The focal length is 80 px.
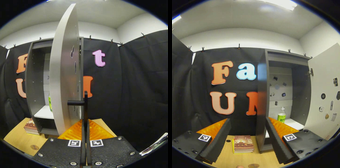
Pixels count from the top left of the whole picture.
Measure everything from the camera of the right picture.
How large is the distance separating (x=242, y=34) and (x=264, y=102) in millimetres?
1744

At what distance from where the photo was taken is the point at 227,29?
131.2 cm

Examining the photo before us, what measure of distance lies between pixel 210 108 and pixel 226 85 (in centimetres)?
40.6

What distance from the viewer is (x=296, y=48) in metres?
1.547

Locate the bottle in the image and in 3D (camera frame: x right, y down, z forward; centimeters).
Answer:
(281, 115), at (20.5, 27.6, 50.2)

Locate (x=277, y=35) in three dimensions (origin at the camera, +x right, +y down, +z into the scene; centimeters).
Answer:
(59.4, -142.0, 150.4)

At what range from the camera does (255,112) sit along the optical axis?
80.9cm

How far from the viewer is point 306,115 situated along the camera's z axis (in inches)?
18.40

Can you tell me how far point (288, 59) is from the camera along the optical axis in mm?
483

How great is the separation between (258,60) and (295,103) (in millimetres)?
743

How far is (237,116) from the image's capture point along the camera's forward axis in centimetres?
78.8

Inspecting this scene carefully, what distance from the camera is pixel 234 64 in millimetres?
895

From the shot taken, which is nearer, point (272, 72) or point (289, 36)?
point (272, 72)

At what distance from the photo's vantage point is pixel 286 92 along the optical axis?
0.751m

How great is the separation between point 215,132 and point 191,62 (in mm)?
1136

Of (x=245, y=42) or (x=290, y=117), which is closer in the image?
(x=290, y=117)

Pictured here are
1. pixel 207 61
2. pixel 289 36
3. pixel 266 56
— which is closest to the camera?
pixel 266 56

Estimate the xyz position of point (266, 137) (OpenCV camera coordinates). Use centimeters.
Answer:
(8.2, 40.3, 37.8)
